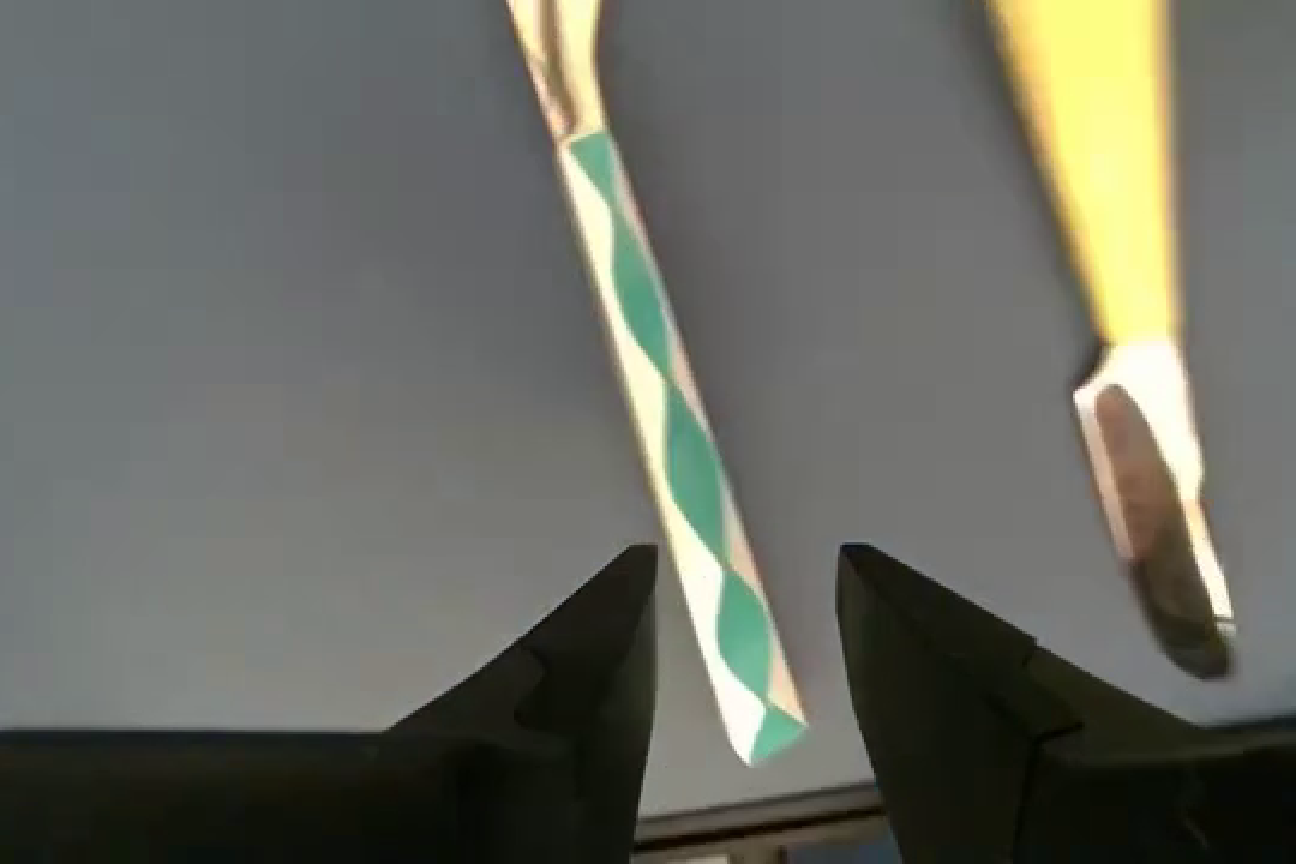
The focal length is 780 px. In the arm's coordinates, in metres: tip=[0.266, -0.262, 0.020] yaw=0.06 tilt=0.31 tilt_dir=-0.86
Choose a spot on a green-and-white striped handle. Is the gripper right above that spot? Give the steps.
Green-and-white striped handle: at (680, 469)
Where the gripper would land: (705, 472)
Error right in the image ≈ -0.005 m
Error up in the image ≈ 0.001 m
Image right, in the arm's axes = (cos(yaw), sin(yaw)) = (cos(0.06), sin(0.06)) = (0.998, 0.060)
Image up, in the arm's axes = (-sin(yaw), cos(yaw)) = (-0.060, 0.998)
Move = error right × image right + error up × image up = -0.005 × (0.998, 0.060) + 0.001 × (-0.060, 0.998) = (-0.005, 0.001) m
Target = tip + move = (0.266, -0.262) + (-0.005, 0.001) = (0.261, -0.261) m
Length of the move = √((-0.005)² + 0.001²) = 0.005 m
Lined up (within 0.02 m)? 0.005 < 0.02, so yes
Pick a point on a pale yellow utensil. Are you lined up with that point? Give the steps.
Pale yellow utensil: at (1124, 286)
Where the gripper would land: (705, 472)
Error right in the image ≈ 0.066 m
Error up in the image ≈ 0.029 m
Image right, in the arm's axes = (cos(yaw), sin(yaw)) = (cos(0.06), sin(0.06)) = (0.998, 0.060)
Image up, in the arm's axes = (-sin(yaw), cos(yaw)) = (-0.060, 0.998)
Move = error right × image right + error up × image up = 0.066 × (0.998, 0.060) + 0.029 × (-0.060, 0.998) = (0.064, 0.033) m
Target = tip + move = (0.266, -0.262) + (0.064, 0.033) = (0.330, -0.229) m
Length of the move = √(0.064² + 0.033²) = 0.072 m
Lined up (within 0.02 m)? 0.072 ≥ 0.02, so no
